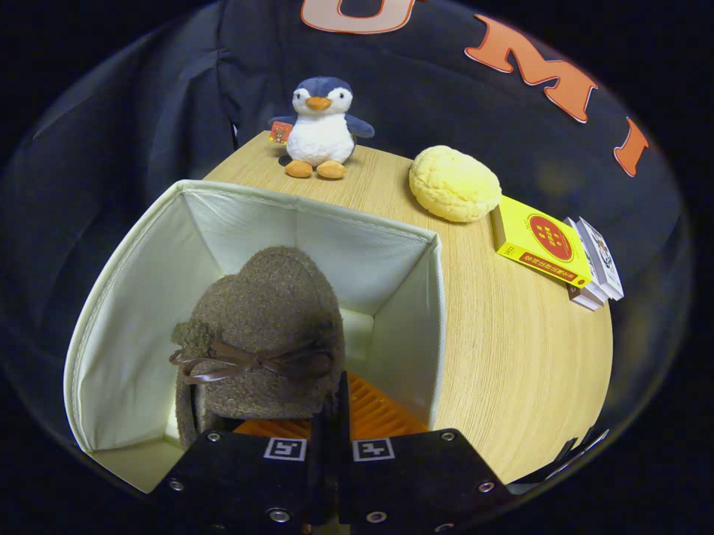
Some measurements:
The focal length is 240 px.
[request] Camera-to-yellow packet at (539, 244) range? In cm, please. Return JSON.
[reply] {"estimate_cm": 38.8}
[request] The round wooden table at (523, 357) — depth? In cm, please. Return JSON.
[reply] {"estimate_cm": 30.1}
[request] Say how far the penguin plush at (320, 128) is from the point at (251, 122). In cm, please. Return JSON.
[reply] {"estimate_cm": 51.5}
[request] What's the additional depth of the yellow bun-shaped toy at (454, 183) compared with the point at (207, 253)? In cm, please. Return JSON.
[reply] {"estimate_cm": 14.0}
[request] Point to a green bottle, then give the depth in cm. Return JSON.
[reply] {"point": null, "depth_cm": null}
